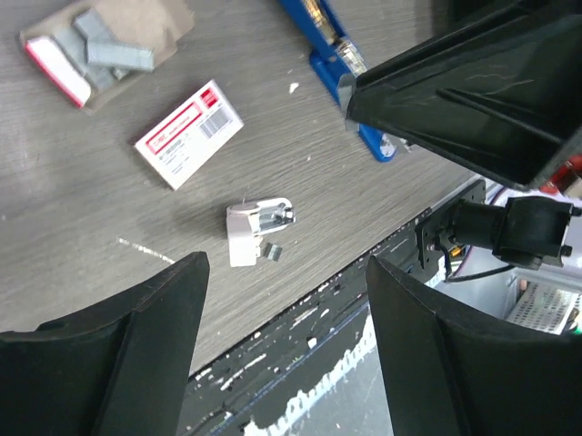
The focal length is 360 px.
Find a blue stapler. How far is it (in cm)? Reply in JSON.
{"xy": [334, 58], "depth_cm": 29.3}
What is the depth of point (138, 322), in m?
0.082
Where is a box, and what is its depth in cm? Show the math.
Pixel: (178, 145)
Edges: (173, 113), (211, 155)
Apparent size = sqrt((211 - 173)**2 + (155 - 113)**2) = 57 px
Physical size ~ 3.6 cm
Depth = focal length * physical size / apparent size = 360 * 3.6 / 57 = 22.7 cm
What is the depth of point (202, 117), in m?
0.234
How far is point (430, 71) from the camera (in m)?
0.132
